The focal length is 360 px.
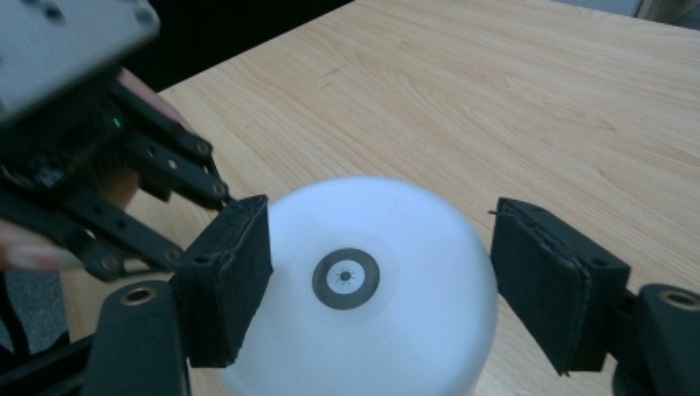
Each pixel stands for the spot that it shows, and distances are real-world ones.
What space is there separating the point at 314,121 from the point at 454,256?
11.53 inches

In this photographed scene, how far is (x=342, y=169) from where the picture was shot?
30.6cm

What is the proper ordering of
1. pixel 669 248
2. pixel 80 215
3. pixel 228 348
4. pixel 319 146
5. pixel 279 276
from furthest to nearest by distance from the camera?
pixel 319 146 → pixel 669 248 → pixel 80 215 → pixel 279 276 → pixel 228 348

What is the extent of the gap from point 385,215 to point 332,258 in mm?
18

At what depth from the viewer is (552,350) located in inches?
2.86

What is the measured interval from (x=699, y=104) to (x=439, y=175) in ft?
0.71

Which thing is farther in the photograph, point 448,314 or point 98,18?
point 98,18

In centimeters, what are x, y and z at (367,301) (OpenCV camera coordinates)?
(0.4, 2.4, 8.3)

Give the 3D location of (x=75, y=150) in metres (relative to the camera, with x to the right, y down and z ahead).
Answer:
(-0.107, -0.018, 0.139)

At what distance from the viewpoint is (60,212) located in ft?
0.44

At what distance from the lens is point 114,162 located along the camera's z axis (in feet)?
0.53

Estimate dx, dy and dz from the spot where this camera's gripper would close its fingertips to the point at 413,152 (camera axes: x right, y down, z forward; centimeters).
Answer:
(4.6, -4.5, 19.3)

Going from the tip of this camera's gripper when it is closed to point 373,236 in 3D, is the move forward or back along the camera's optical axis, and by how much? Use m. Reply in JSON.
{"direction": "back", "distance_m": 0.019}

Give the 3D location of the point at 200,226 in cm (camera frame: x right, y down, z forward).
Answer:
(-12.0, 2.4, 28.9)

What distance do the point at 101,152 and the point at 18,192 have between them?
1.23 inches

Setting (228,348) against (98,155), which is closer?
(228,348)

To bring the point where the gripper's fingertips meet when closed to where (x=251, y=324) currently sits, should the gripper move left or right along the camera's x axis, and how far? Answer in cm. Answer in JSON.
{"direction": "left", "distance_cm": 3.2}

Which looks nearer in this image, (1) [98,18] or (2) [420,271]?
(2) [420,271]

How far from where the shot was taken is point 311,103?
1.256ft

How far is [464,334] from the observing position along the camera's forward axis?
7.7 centimetres

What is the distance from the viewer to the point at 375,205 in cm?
9.9

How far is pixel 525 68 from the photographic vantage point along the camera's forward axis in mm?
360

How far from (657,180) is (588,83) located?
12.5cm

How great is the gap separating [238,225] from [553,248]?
0.07m

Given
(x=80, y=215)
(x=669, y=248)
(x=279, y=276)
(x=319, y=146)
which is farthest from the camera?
(x=319, y=146)

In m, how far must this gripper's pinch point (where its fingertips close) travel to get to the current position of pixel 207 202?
0.10

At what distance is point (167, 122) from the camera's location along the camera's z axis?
6.46 inches
